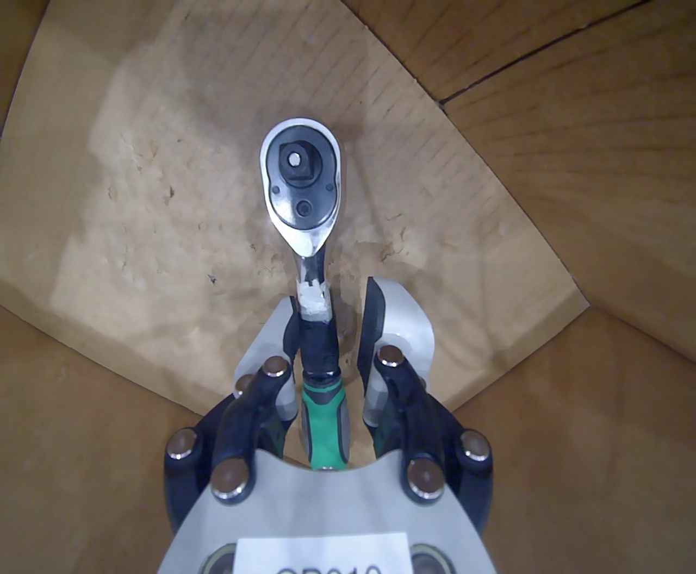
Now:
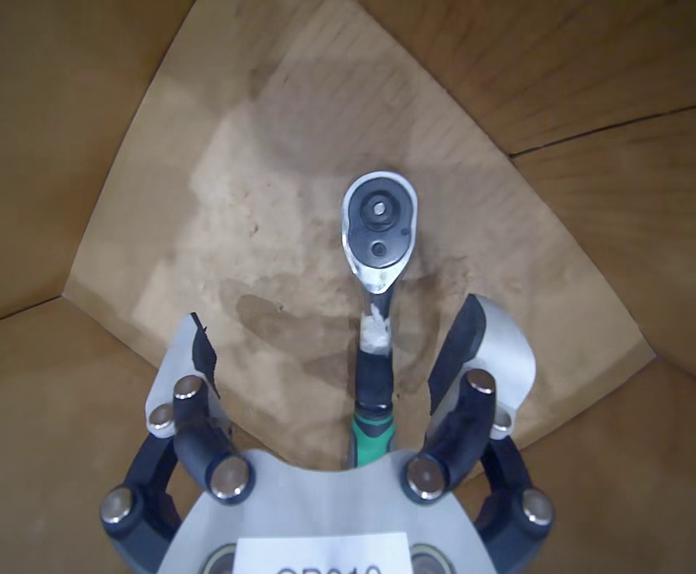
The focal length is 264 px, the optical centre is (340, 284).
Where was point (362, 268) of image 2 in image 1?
[289, 230]
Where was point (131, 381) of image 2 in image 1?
[58, 372]
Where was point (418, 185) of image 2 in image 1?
[345, 135]
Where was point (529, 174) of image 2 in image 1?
[461, 122]
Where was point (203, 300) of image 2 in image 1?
[124, 278]
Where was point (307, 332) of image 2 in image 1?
[245, 305]
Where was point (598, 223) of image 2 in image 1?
[527, 170]
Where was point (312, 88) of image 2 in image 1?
[218, 25]
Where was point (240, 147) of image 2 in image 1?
[141, 98]
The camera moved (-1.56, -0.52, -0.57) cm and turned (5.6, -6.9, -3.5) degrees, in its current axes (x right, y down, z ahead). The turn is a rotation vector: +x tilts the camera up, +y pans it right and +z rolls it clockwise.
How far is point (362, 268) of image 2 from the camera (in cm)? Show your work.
Same point in image 1: (289, 230)
Lens distortion: small
With the camera's turn undone = (289, 230) rotated by (-5.6, 6.9, 3.5) degrees = (324, 255)
Disparity in x = 324 − 362 = -38 px
Pixels from centre = 324 − 340 = -16 px
Depth = (focal length × move right − pixels from centre × move ahead) ÷ disparity = (264 × (-1.56) − (-16) × (-0.57)) ÷ (-38) = (-411.84 − 9.12) ÷ (-38) = -420.96 ÷ (-38) = 11.1 cm
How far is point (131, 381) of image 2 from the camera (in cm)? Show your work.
Same point in image 1: (58, 372)
Lens distortion: too large to triangulate
Depth ≈ 15.2 cm
